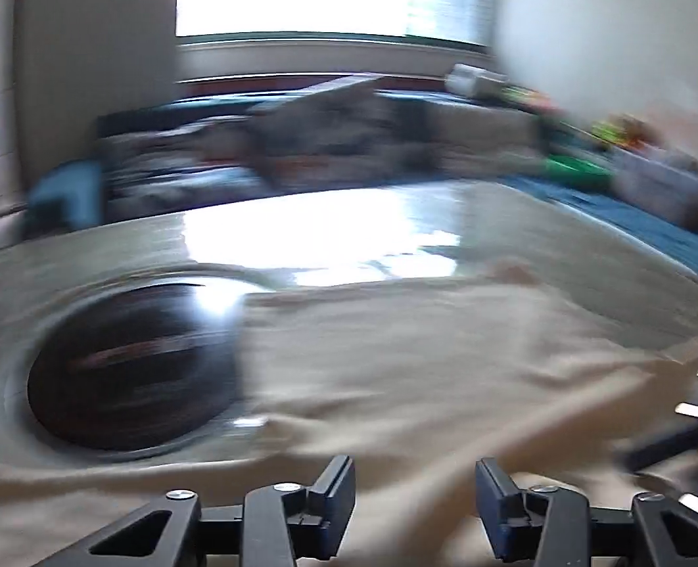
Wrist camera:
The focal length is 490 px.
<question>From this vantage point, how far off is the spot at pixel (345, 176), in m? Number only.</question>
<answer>2.09</answer>
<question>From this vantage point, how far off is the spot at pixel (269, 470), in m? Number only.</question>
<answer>0.25</answer>
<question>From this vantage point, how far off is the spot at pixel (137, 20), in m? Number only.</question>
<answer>1.78</answer>
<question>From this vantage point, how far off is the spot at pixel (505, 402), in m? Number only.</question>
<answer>0.30</answer>
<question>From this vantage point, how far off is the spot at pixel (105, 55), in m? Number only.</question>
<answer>1.79</answer>
